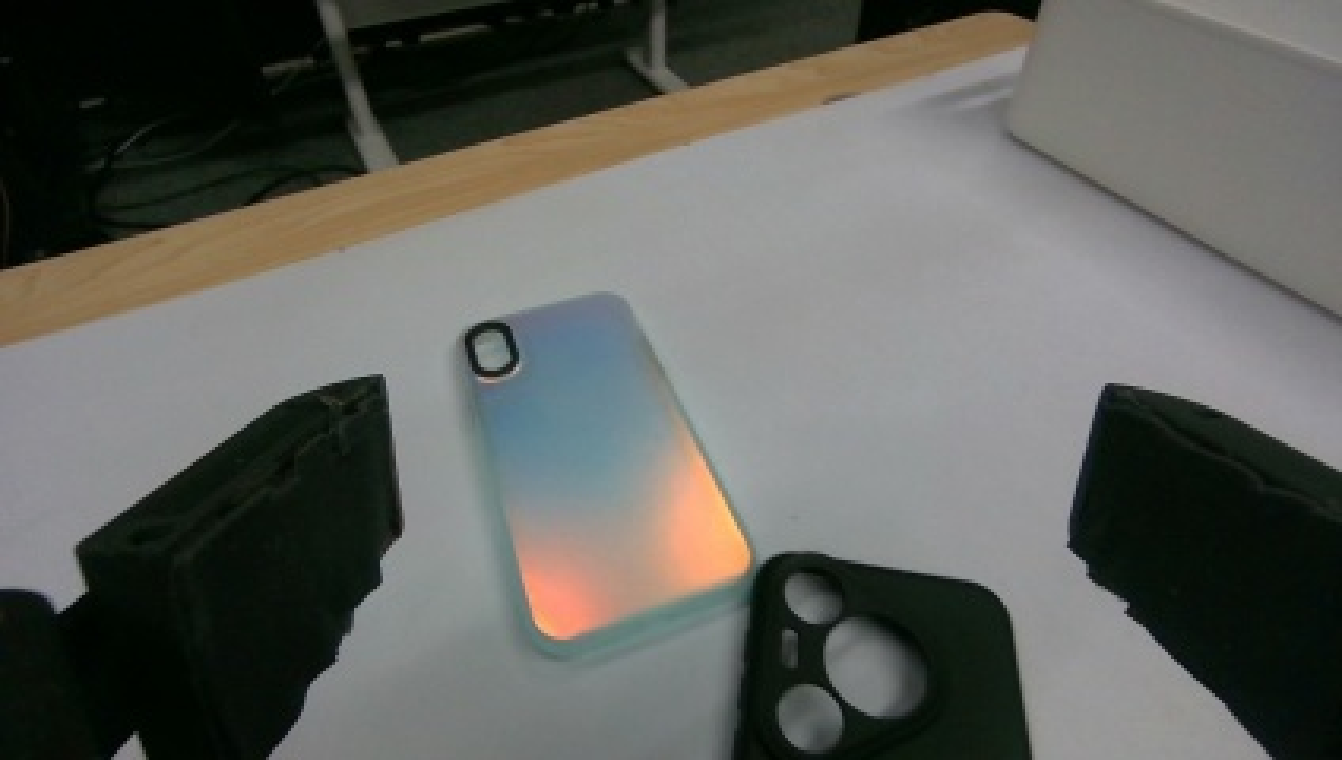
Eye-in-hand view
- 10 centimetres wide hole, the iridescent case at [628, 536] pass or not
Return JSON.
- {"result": true}
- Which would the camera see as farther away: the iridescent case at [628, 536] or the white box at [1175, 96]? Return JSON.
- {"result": "white box"}
